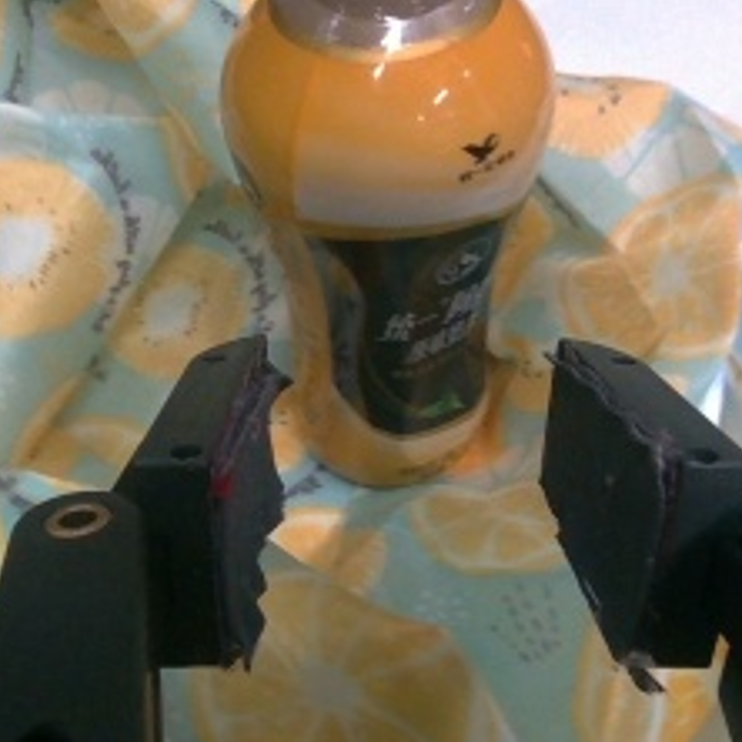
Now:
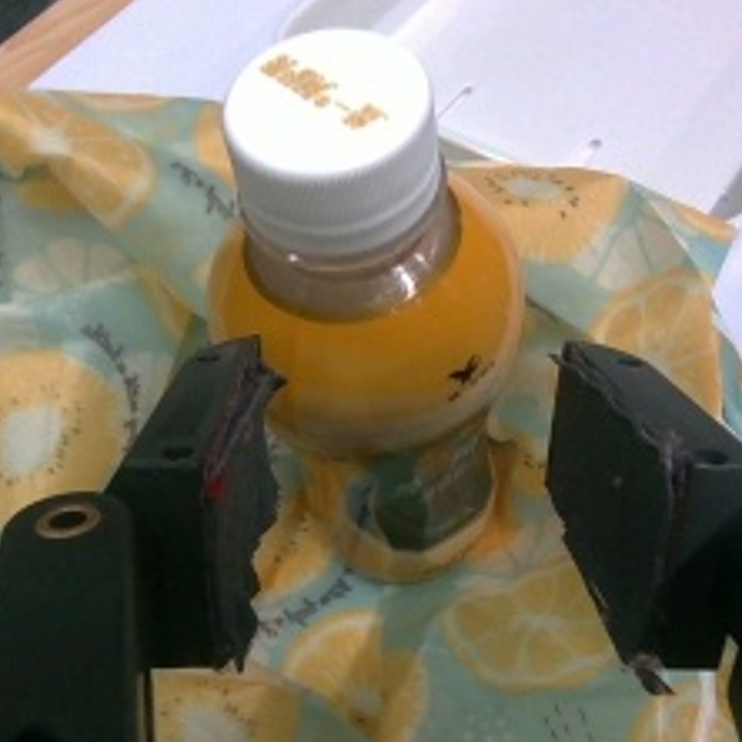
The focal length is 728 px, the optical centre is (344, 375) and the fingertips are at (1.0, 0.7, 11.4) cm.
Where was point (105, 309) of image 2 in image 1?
[118, 140]
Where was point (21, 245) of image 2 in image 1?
[45, 75]
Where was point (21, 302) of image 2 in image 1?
[34, 111]
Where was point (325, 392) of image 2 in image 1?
[331, 146]
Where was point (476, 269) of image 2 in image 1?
[514, 37]
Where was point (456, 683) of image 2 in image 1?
[415, 563]
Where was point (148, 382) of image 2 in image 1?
[149, 229]
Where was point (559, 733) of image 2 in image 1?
[519, 609]
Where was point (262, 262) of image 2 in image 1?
out of view
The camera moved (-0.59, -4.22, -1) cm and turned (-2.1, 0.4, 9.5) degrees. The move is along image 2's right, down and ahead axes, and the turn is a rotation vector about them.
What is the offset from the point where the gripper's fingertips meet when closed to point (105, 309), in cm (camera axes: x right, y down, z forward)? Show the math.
In image 1: (118, 140)
Lens distortion: small
Corrected for the turn = (118, 140) rotated by (2.1, -0.4, -9.5) degrees = (71, 151)
Shift in y = 151 - 309 = -158 px
Pixels from centre = 151 - 375 = -224 px
Depth = (focal length * move down - pixels from centre * move ahead) / shift = (728 * (-4.22) - (-224) * (-1)) / (-158) = (-3072.16 - 224) / (-158) = -3296.16 / (-158) = 20.9 cm
Right of the camera = (x - centre x) * depth / focal length = (105 - 344) * 20.9 / 728 = -6.9 cm
Down from the camera = (y - centre y) * depth / focal length = (309 - 375) * 20.9 / 728 = -1.9 cm
Offset = (right, down, depth) - fingertips = (-6.9, -1.9, 20.9) - (1.0, 0.7, 11.4) = (-7.9, -2.6, 9.5) cm
Between the fingers? no
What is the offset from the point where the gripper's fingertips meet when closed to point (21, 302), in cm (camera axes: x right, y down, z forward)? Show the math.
In image 1: (34, 111)
Lens distortion: small
Corrected for the turn = (34, 111) rotated by (2.1, -0.4, -9.5) degrees = (-18, 136)
Shift in y = 136 - 302 = -166 px
Pixels from centre = 136 - 375 = -239 px
Depth = (focal length * move down - pixels from centre * move ahead) / shift = (728 * (-4.22) - (-239) * (-1)) / (-166) = (-3072.16 - 239) / (-166) = -3311.16 / (-166) = 19.9 cm
Right of the camera = (x - centre x) * depth / focal length = (21 - 344) * 19.9 / 728 = -8.8 cm
Down from the camera = (y - centre y) * depth / focal length = (302 - 375) * 19.9 / 728 = -2.0 cm
Offset = (right, down, depth) - fingertips = (-8.8, -2.0, 19.9) - (1.0, 0.7, 11.4) = (-9.8, -2.7, 8.5) cm
Between the fingers? no
